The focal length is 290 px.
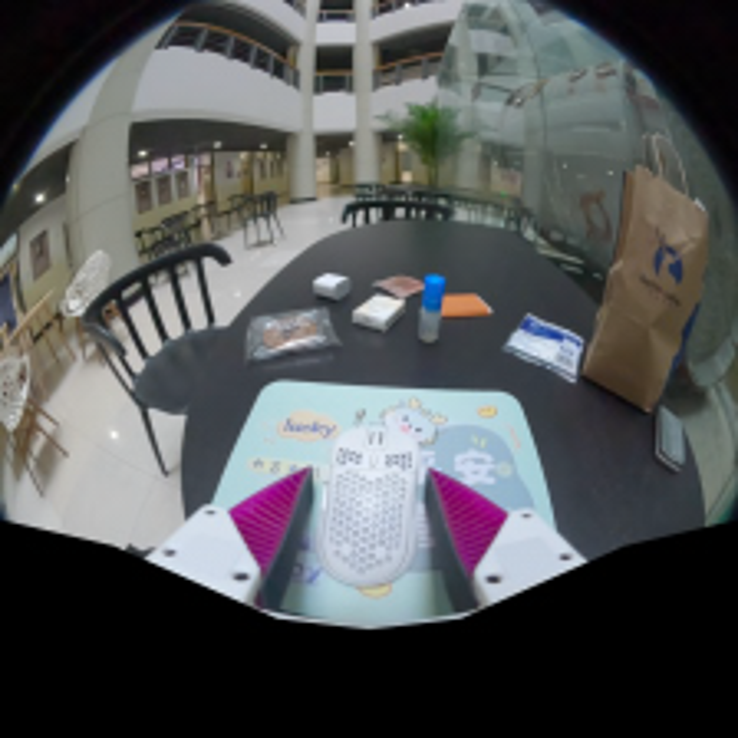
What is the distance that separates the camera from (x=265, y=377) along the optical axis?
30.5 cm

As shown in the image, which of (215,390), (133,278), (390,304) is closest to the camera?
(215,390)

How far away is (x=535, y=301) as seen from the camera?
0.471 metres

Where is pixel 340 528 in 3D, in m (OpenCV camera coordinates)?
(-0.017, 0.098, 0.156)

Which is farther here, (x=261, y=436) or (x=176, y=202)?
(x=176, y=202)

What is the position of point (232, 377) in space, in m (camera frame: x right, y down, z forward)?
(-0.157, 0.010, 0.304)

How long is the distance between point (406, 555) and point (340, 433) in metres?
0.122

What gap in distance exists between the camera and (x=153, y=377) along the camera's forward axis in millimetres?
742

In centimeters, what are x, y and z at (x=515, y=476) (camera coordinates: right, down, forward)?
(11.9, 8.8, 20.3)

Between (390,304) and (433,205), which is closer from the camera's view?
(390,304)

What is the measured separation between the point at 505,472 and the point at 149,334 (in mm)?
2891

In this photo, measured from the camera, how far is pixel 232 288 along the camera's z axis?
259.3 centimetres

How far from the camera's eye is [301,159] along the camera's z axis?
583.8 centimetres

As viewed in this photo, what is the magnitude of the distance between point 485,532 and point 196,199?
686.8 cm

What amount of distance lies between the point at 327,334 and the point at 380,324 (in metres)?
0.069

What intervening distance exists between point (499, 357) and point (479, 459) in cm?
15.9

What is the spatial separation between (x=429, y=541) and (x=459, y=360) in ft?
0.701

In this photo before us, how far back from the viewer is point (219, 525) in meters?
0.087

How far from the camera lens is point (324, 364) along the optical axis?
1.057 ft

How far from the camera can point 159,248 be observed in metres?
3.406

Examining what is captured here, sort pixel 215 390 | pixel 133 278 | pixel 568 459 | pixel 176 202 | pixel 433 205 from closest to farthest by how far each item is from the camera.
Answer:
pixel 568 459 < pixel 215 390 < pixel 133 278 < pixel 433 205 < pixel 176 202

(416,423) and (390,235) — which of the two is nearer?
(416,423)

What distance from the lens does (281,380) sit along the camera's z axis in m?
0.300
